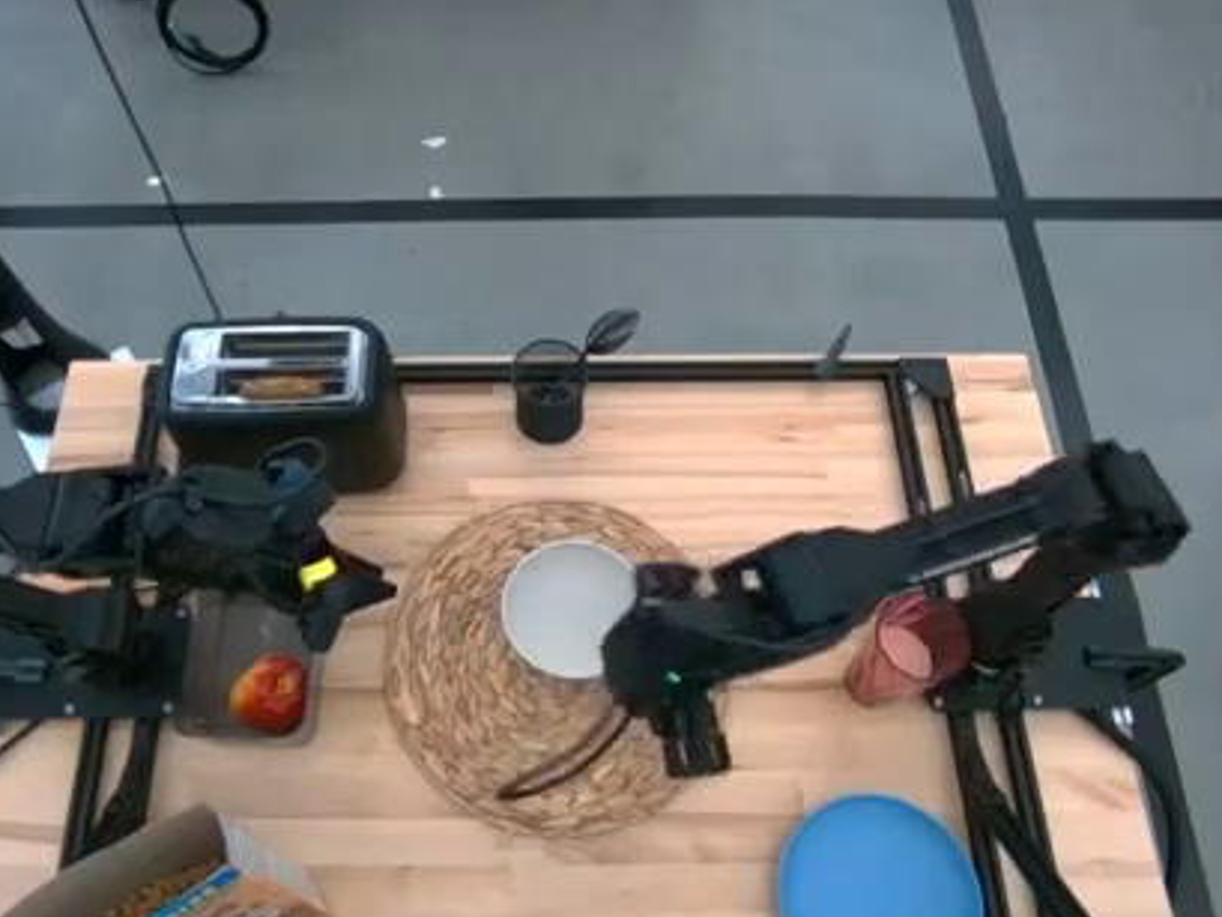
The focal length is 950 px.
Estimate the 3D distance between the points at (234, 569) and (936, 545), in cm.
50.8
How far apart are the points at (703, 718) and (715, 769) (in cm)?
4.5
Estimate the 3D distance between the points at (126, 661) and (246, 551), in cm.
28.1
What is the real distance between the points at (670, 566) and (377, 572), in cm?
25.5
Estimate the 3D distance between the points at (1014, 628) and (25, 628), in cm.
90.5
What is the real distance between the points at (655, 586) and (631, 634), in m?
0.129
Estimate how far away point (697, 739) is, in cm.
75.8
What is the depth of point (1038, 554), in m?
0.800
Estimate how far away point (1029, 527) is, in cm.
63.1
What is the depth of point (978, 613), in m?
0.904
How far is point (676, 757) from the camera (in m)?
0.750
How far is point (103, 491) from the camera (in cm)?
68.0
